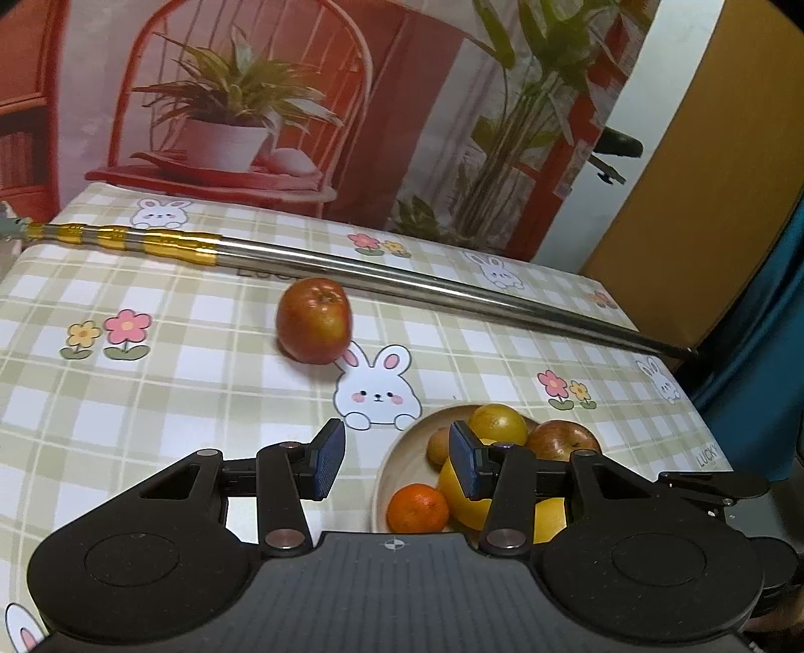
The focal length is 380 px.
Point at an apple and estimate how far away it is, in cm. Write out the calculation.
Location: (314, 311)
Edge pixels: (313, 278), (313, 363)
Size in the image = 363 − 278 = 85 px
Physical size ≈ 6.3 cm
Depth = focal length × physical size ÷ size in the image = 380 × 6.3 ÷ 85 = 28.2 cm
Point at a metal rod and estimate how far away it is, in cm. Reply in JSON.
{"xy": [199, 248], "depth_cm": 31.2}
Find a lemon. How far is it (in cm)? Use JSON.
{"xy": [495, 422], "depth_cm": 24.8}
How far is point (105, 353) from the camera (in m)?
0.219
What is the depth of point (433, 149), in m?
0.621
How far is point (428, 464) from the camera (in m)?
0.250
